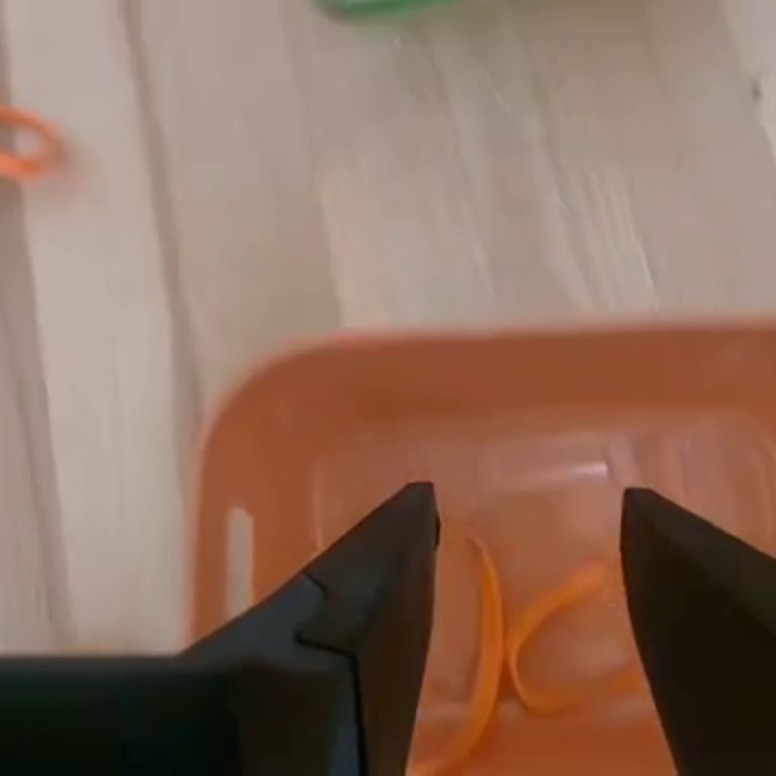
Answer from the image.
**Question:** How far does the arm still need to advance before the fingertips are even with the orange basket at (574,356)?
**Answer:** 5.7 centimeters more.

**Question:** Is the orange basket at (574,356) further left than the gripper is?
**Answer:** no

